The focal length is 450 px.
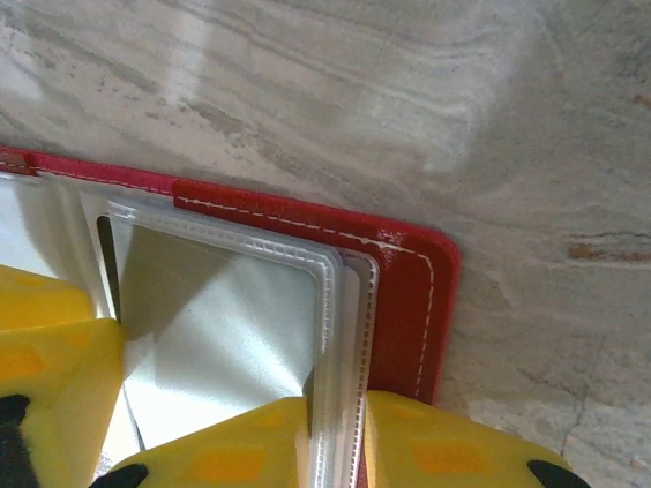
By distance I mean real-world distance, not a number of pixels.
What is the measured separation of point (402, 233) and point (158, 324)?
2.49 inches

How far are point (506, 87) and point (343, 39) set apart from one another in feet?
0.08

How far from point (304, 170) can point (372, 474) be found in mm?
55

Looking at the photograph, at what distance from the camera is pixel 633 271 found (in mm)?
64

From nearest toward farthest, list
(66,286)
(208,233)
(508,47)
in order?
1. (508,47)
2. (208,233)
3. (66,286)

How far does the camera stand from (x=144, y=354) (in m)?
0.11

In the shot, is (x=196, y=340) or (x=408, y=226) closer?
(x=408, y=226)

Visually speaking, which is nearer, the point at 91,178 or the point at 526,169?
the point at 526,169

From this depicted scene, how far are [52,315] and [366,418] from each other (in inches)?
3.18

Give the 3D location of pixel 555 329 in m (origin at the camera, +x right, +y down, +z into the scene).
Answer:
(0.038, 0.014, 0.073)

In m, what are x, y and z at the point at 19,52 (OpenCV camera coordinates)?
(-0.067, -0.042, 0.098)

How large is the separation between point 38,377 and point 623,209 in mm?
100

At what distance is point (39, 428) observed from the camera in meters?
0.08

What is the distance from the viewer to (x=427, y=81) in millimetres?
65

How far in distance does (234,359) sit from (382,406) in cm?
3.6

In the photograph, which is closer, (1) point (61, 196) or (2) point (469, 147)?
(2) point (469, 147)

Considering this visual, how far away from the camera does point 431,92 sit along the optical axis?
6.5 centimetres

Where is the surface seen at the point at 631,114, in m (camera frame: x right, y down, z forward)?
(0.039, -0.016, 0.056)

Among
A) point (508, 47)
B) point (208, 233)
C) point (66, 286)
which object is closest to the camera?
point (508, 47)

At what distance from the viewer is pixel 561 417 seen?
0.260 feet

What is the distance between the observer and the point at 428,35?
6.2 cm

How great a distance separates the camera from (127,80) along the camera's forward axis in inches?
3.49

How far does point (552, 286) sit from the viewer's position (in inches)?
2.76
